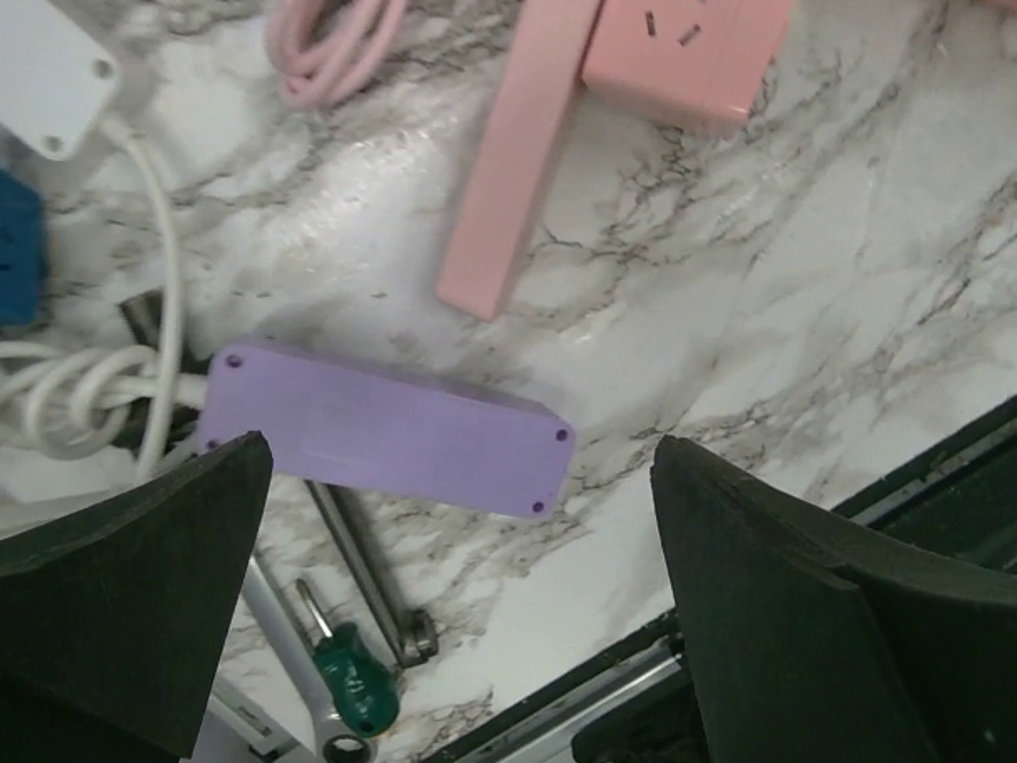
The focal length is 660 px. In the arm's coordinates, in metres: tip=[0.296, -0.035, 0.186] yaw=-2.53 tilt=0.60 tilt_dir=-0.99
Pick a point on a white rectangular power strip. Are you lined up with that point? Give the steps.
White rectangular power strip: at (34, 62)
Spot straight below the gripper: (469, 313)
Offset right in the image ≈ -0.163 m
Offset up in the image ≈ 0.104 m
Image right, in the arm's axes = (cos(yaw), sin(yaw)) = (cos(-2.53), sin(-2.53)) = (-0.819, -0.574)
Image up, in the arm's axes = (-sin(yaw), cos(yaw)) = (0.574, -0.819)
Move = offset right · image right + offset up · image up = -0.163 · (-0.819, -0.574) + 0.104 · (0.574, -0.819) = (0.193, 0.008) m
Goal = tip + move = (0.296, -0.035) + (0.193, 0.008) = (0.489, -0.027) m
Distance to move = √(0.193² + 0.008²) = 0.193 m
Lined up (within 0.02 m)? 0.193 ≥ 0.02, so no
